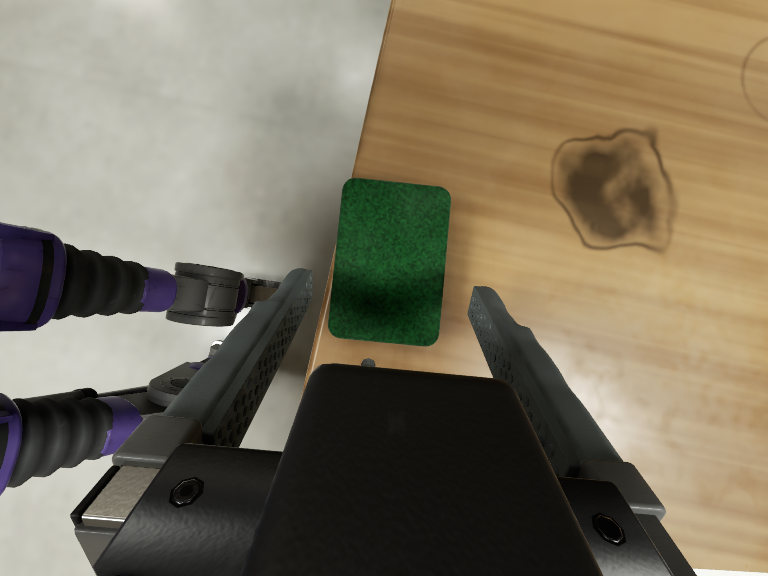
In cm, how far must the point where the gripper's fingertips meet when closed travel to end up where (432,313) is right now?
3.4

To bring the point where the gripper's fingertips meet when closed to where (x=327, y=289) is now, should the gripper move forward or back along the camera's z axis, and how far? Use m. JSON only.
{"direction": "forward", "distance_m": 0.054}

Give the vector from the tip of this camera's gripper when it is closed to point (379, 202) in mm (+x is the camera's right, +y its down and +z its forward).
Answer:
(-7, -52, 24)

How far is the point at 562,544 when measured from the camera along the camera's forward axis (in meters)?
0.030

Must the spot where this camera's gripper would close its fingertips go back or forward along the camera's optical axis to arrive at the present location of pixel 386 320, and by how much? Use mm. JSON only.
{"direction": "forward", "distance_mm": 20}

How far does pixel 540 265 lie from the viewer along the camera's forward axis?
225 millimetres

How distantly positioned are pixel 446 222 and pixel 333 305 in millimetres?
82

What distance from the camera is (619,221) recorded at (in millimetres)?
228

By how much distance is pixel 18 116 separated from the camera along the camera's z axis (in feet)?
3.107

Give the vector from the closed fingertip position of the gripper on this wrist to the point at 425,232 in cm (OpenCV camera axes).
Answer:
(2.0, -3.5, 2.4)

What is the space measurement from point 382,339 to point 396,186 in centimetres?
9.0

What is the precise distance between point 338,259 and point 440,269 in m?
0.059

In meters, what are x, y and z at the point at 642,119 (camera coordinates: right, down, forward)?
(0.183, -0.119, 0.232)

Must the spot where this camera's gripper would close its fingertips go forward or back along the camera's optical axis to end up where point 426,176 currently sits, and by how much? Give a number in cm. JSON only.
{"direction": "forward", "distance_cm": 5.8}

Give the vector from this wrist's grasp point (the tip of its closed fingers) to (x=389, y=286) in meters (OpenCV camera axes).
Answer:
(-0.001, -0.003, 0.021)

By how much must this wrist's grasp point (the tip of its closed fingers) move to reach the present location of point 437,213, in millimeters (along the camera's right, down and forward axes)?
(27, -46, 24)

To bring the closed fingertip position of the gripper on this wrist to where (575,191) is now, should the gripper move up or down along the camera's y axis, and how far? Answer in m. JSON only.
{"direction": "up", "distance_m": 0.069}

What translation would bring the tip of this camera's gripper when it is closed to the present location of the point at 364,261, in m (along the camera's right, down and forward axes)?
(-0.015, -0.018, 0.022)

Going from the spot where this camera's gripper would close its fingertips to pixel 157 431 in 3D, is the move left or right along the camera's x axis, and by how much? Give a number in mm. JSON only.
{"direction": "left", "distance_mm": 52}

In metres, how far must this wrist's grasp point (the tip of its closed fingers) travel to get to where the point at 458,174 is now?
0.110
